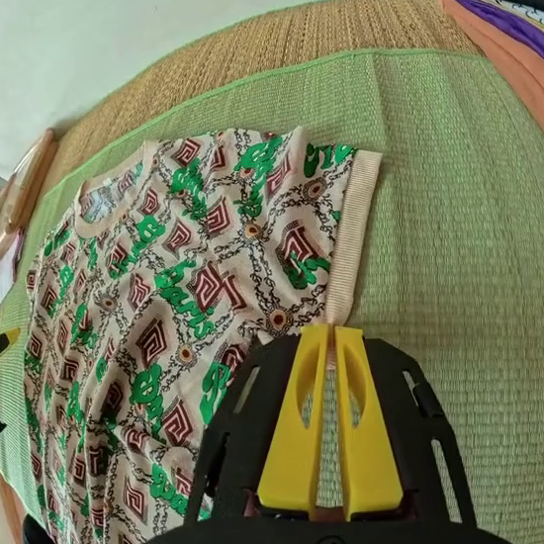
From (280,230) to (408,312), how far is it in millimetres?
134

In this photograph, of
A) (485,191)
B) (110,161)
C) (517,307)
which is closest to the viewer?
(517,307)

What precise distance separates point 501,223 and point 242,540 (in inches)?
10.39

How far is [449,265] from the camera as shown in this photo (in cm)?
19.0

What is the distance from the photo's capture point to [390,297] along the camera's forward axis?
0.661 feet

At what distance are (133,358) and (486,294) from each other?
0.36 m

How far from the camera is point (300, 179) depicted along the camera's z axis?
27.3 centimetres

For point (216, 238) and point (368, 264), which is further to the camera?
point (216, 238)

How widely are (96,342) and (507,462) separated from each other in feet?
1.58

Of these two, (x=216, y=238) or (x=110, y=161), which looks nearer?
(x=216, y=238)

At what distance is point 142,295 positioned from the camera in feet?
1.07

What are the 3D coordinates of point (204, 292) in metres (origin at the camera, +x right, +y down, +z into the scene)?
(-0.068, 0.018, 0.278)

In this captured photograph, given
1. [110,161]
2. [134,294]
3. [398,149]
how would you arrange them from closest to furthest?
1. [398,149]
2. [134,294]
3. [110,161]

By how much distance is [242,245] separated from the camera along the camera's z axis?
27.5 centimetres

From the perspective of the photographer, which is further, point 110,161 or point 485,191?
point 110,161

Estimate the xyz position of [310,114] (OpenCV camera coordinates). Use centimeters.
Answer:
(3.6, -18.8, 30.9)

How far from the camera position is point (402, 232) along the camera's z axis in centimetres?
21.5

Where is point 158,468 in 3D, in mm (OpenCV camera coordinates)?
(-133, 196, 239)

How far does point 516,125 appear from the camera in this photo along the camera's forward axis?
0.20 m

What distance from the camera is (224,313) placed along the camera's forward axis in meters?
0.26

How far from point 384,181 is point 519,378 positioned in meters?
0.20

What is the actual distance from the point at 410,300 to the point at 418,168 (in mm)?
130

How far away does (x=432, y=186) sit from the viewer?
0.22 m
